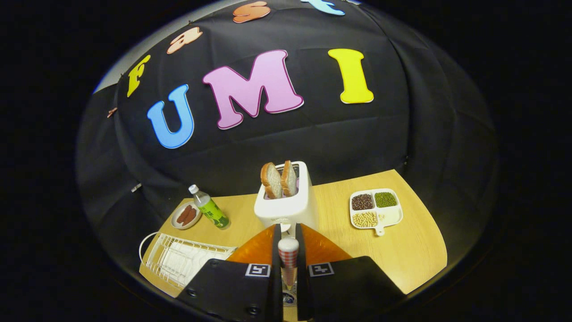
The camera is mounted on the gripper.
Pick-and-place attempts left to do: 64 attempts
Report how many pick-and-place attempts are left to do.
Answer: There are 64 attempts left to do.
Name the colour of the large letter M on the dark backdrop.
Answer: The large letter M is pinkish purple.
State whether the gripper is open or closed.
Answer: Partly open, with a narrow gap
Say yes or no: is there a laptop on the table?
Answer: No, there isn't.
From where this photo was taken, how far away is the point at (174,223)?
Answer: 483 mm
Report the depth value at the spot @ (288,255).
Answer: 77 mm
